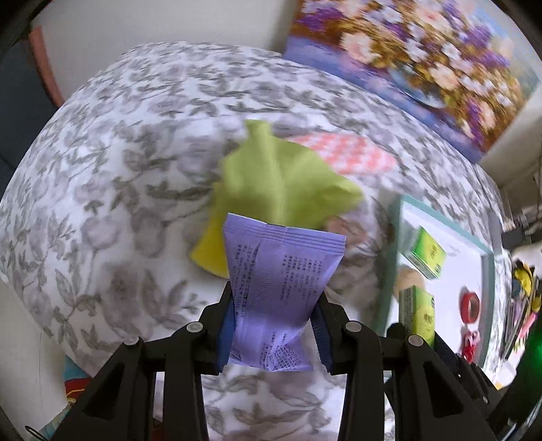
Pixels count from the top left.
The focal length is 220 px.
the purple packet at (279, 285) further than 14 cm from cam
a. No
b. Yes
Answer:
a.
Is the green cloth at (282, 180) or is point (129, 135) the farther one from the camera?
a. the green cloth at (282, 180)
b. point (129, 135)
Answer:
b.
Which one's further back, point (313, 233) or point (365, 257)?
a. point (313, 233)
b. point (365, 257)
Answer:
b.
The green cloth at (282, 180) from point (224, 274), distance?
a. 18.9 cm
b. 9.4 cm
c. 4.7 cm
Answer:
b.
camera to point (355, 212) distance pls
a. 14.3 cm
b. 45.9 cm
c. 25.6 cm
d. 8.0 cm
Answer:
c.
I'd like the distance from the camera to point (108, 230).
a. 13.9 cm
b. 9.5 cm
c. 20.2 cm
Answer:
c.
